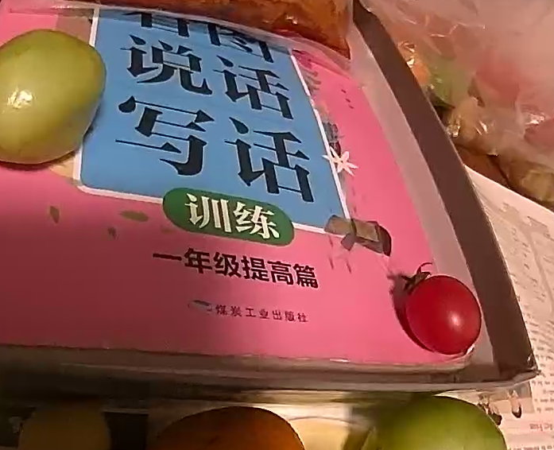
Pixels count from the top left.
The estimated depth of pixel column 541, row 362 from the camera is 10.0 inches.
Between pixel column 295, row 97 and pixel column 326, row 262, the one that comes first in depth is pixel column 326, row 262.
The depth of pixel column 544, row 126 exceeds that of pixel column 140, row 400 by 8.3 inches.
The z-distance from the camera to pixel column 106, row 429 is 4.3 inches.
